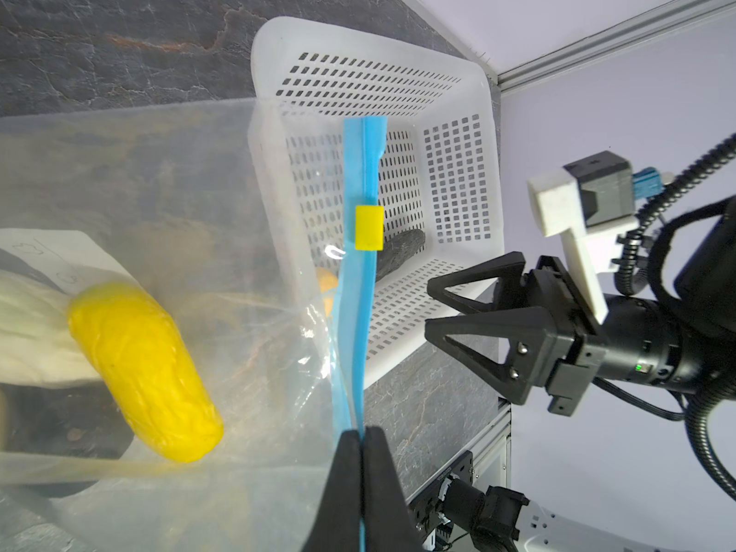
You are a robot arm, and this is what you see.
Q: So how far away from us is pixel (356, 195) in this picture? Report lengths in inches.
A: Depth: 4 in.
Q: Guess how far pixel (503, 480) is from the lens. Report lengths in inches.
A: 31 in or so.
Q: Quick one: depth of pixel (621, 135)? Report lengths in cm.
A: The camera is 61 cm from pixel (621, 135).
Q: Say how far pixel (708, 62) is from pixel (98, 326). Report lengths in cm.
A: ~88 cm
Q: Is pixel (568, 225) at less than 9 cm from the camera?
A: No.
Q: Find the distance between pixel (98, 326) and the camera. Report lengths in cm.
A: 17 cm from the camera.
